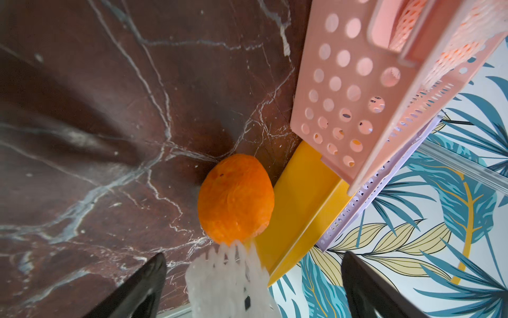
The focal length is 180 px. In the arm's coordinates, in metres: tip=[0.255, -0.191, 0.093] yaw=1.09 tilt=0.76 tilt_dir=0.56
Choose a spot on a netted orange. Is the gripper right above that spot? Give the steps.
Netted orange: pixel (237, 198)
Where the gripper would land: (215, 204)
Gap right in the image ≈ 0.013 m
Gap up in the image ≈ 0.003 m
Image right, in the arm's axes = (cos(yaw), sin(yaw)) = (cos(1.09), sin(1.09)) = (0.462, 0.887)
Image up, in the arm's axes = (-sin(yaw), cos(yaw)) = (-0.887, 0.462)
Move = gap right × image right + gap up × image up = 0.013 × (0.462, 0.887) + 0.003 × (-0.887, 0.462) = (0.003, 0.013) m
New position = tip + move = (0.255, -0.191) + (0.003, 0.013) = (0.258, -0.178) m
Length of the move = √(0.003² + 0.013²) = 0.013 m
Lined up (within 0.02 m)? 0.013 < 0.02, so yes
